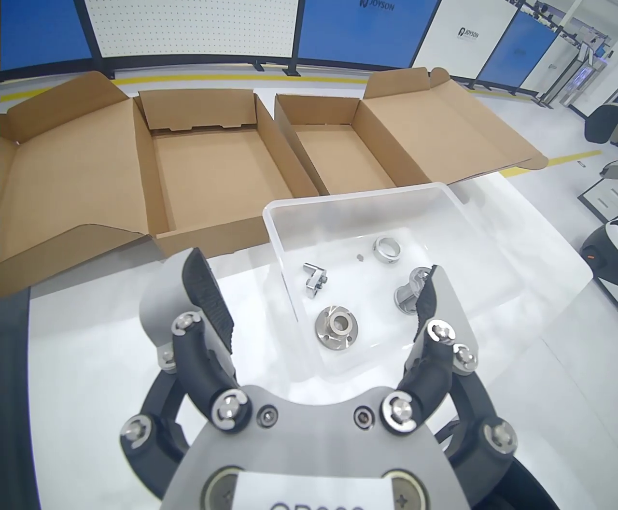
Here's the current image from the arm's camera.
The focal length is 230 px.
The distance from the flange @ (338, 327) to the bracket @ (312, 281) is 69 millimetres.
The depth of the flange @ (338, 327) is 298 millimetres.
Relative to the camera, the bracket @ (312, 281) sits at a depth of 318 millimetres.
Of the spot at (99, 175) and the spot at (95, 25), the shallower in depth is the spot at (99, 175).
